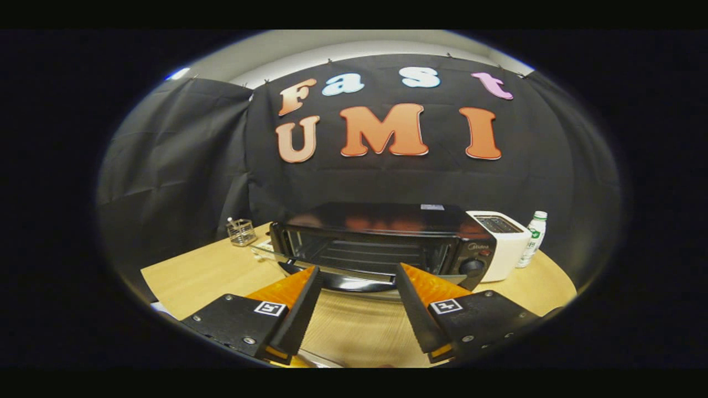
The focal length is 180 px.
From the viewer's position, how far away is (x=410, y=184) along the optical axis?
689 mm

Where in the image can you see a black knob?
(472, 266)

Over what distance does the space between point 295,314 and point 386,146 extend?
27.80 inches

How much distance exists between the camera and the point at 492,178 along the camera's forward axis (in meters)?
0.556

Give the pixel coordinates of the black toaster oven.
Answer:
(381, 243)

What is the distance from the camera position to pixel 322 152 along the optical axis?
2.590 ft

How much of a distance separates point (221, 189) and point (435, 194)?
1.187 metres

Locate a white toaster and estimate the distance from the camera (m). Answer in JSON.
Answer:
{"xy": [500, 243], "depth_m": 0.263}

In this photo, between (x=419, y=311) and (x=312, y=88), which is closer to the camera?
(x=419, y=311)

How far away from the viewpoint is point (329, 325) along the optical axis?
0.776 feet

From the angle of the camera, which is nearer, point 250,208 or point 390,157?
point 390,157

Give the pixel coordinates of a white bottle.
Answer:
(535,240)

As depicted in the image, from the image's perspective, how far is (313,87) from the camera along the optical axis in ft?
2.320

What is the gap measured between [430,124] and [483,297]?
2.288ft

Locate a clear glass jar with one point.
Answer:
(241, 232)

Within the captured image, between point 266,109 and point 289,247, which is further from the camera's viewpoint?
point 266,109

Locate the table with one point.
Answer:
[211,274]

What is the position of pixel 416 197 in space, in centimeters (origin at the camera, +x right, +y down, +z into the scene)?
(22.9, -2.5, 69.2)

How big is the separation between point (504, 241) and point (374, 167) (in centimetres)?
57.8

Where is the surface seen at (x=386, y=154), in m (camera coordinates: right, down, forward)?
(0.111, -0.222, 0.687)

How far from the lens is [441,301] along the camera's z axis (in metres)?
0.077

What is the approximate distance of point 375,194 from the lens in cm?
75.2

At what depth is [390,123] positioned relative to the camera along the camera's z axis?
642 mm
